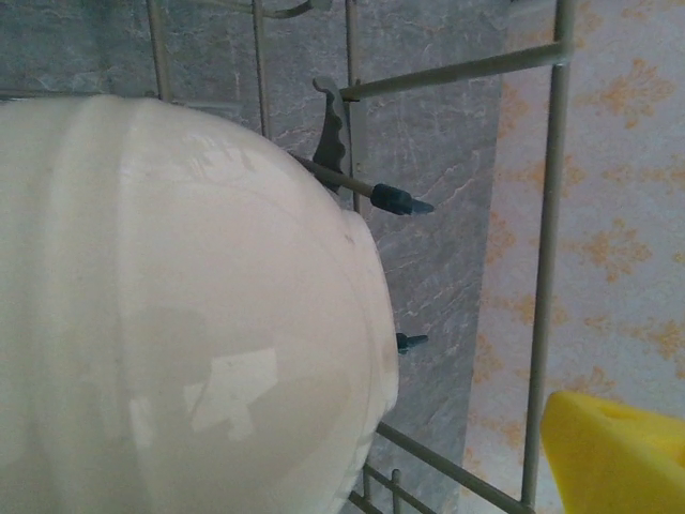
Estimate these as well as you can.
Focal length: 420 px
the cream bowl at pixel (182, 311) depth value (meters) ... 0.070
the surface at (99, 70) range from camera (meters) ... 0.175
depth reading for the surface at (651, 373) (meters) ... 0.368
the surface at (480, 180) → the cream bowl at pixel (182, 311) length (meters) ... 0.362
